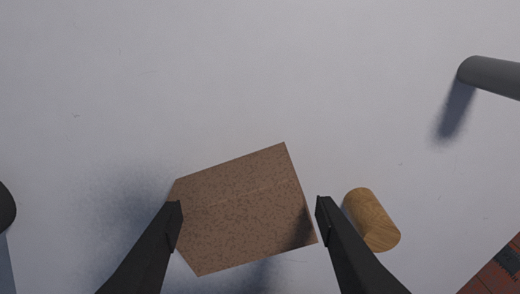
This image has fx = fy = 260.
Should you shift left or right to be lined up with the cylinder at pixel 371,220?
right
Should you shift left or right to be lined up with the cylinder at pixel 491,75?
right
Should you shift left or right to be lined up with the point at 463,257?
right
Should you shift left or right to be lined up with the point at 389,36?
right
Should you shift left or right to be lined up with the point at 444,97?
right
